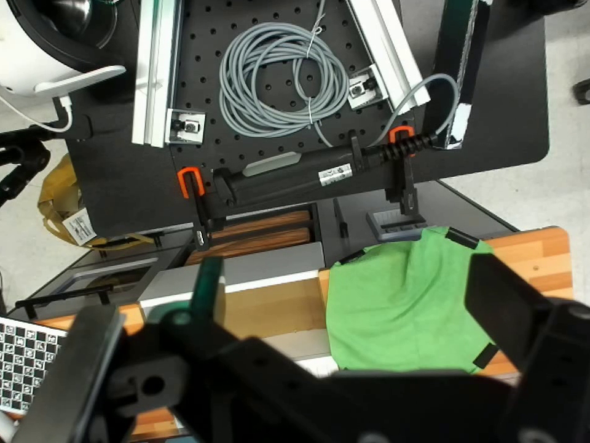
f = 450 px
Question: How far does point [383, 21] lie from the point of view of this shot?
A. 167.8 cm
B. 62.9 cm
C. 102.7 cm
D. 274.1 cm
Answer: B.

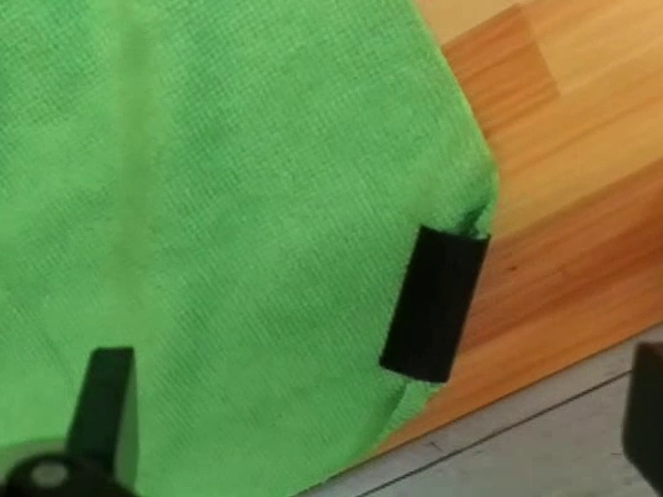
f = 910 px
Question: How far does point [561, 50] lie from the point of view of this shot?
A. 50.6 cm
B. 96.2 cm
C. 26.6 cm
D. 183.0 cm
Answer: C.

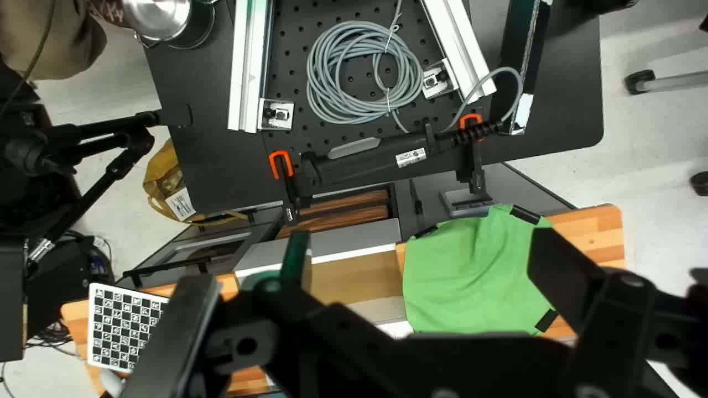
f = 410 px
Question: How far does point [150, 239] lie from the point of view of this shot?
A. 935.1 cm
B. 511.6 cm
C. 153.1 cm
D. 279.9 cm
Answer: C.

